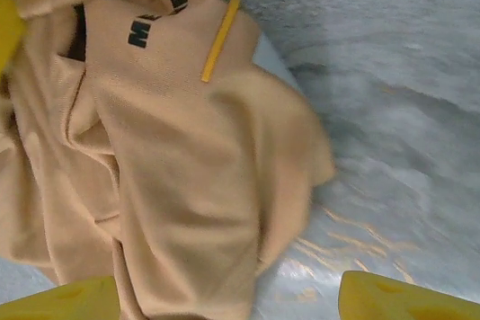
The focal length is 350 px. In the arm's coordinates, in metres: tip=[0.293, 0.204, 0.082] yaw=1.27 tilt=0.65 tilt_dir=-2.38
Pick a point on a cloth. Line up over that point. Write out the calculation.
Cloth: at (107, 162)
Where the gripper would land: (298, 234)
Gap right in the image ~ -0.061 m
Gap up in the image ~ 0.029 m
Image right, in the arm's axes = (cos(yaw), sin(yaw)) = (cos(1.27), sin(1.27)) = (0.296, 0.955)
Image up, in the arm's axes = (-sin(yaw), cos(yaw)) = (-0.955, 0.296)
Move = gap right * image right + gap up * image up = -0.061 * (0.296, 0.955) + 0.029 * (-0.955, 0.296) = (-0.046, -0.050) m
Goal = tip + move = (0.293, 0.204) + (-0.046, -0.050) = (0.247, 0.154) m
Distance to move = sqrt((-0.046)**2 + (-0.050)**2) = 0.068 m
Already lined up (within 0.02 m)? 0.068 >= 0.02, so no
